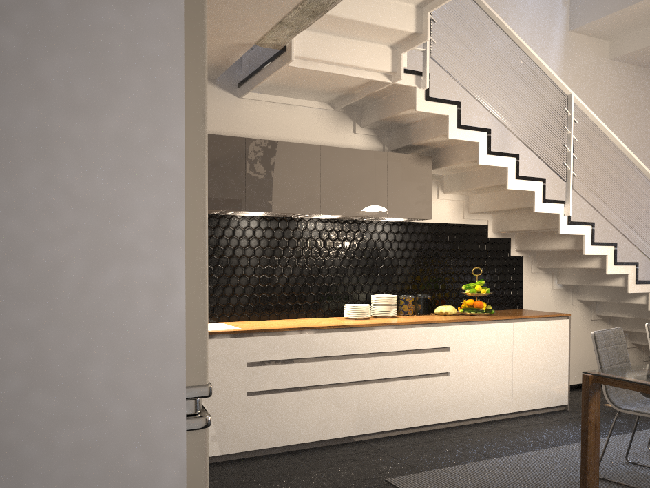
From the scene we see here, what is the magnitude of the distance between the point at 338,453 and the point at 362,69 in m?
2.67

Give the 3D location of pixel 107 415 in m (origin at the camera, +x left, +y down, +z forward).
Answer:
(0.16, 0.13, 0.46)

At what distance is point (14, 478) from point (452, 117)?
4469 millimetres

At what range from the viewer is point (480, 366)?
5035 millimetres

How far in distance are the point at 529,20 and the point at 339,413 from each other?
171 inches

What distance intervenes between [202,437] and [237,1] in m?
3.08

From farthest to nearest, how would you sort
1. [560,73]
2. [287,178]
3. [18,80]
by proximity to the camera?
[560,73] > [287,178] > [18,80]

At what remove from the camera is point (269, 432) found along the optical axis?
4.17 m

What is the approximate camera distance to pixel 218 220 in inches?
184

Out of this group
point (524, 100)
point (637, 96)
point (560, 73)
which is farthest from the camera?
point (637, 96)

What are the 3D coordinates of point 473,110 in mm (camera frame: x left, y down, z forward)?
(-1401, -1253, 5838)

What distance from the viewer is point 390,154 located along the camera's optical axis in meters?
4.98

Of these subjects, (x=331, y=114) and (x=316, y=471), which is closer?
(x=316, y=471)

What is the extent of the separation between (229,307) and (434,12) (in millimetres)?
2631

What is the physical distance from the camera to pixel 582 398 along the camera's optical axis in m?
3.51

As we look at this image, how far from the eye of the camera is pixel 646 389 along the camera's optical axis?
10.5 feet

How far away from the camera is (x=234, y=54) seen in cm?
414

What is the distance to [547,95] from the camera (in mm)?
4964

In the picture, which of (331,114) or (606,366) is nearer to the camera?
(606,366)

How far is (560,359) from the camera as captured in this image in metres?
5.46

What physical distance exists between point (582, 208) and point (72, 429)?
22.1 ft

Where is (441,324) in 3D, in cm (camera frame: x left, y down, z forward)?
(-94, 65, 488)

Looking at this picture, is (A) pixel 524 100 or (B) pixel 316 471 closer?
(B) pixel 316 471
